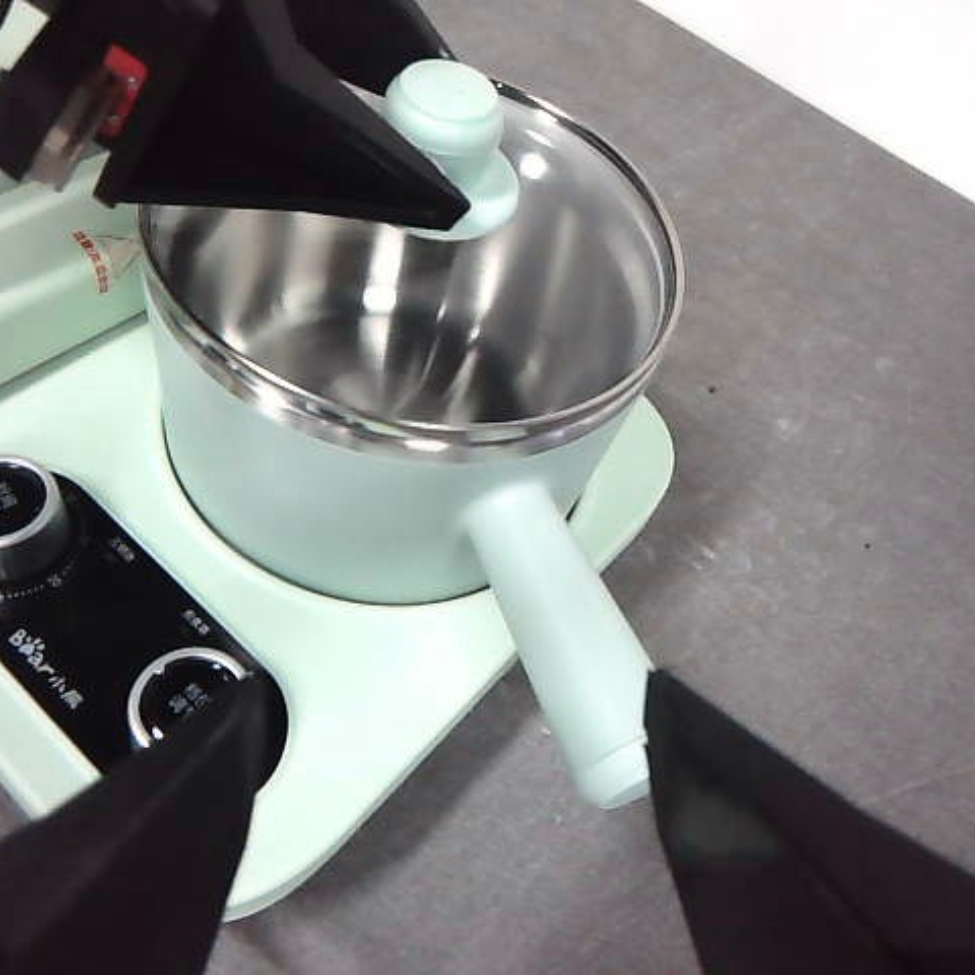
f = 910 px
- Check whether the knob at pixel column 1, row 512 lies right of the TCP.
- No.
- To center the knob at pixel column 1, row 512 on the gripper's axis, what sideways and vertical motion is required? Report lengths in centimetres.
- Left 13.0 centimetres; down 3.1 centimetres.
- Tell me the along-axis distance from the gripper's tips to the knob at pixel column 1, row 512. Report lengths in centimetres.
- 13.8 centimetres.
